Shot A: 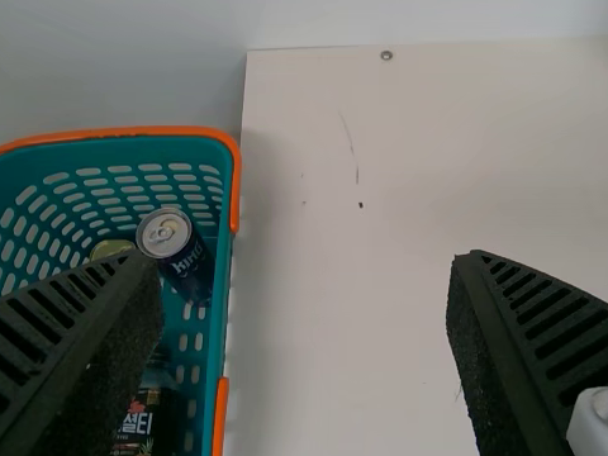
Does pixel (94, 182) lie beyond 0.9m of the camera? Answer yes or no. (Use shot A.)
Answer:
no
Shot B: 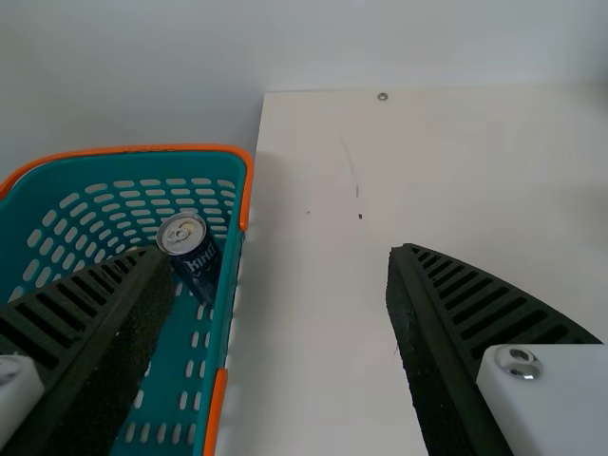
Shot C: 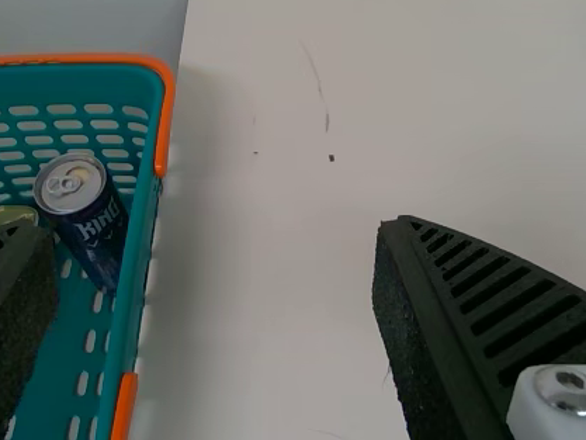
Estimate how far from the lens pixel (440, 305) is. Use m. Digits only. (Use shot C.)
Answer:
0.094
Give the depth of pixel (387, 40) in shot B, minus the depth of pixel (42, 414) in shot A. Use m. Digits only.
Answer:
0.401
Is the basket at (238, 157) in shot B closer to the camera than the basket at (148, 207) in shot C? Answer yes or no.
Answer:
no
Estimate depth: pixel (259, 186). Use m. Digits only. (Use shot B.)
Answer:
0.447
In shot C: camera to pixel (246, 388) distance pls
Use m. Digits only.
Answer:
0.336
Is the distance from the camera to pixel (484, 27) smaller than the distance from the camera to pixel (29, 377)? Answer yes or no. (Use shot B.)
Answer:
no
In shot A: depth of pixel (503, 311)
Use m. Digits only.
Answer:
0.093
